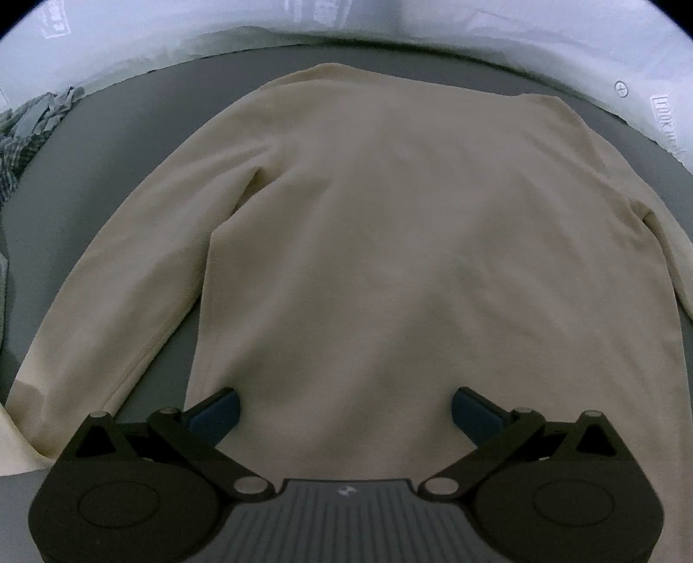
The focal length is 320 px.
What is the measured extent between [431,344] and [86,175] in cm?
35.7

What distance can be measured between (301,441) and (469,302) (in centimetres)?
11.0

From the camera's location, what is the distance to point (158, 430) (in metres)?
0.078

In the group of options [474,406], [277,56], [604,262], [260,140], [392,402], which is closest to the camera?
[474,406]

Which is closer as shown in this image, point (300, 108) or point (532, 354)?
point (532, 354)

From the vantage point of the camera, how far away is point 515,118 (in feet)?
0.805

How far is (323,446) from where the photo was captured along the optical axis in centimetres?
14.1

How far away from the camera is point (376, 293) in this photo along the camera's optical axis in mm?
166

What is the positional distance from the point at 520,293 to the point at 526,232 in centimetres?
4.7

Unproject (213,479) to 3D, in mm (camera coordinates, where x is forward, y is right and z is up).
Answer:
(61, -29, -36)

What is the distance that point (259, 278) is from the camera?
6.71 inches

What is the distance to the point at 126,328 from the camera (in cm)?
16.3

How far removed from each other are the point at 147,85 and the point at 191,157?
265mm

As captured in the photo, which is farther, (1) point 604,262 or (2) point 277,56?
(2) point 277,56

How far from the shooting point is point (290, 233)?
7.06 inches

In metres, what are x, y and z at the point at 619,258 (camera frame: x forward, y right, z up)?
(0.178, 0.209, 0.043)

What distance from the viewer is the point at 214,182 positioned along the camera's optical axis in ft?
0.646

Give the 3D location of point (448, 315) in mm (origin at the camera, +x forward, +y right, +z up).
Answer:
(161, 53, 0)

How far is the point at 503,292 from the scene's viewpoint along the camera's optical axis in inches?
6.51

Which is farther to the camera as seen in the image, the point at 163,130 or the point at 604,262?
the point at 163,130

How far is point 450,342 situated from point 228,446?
12.1 centimetres

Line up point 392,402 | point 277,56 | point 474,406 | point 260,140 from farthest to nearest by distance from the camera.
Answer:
point 277,56, point 260,140, point 392,402, point 474,406

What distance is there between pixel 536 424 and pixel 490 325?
0.275 feet
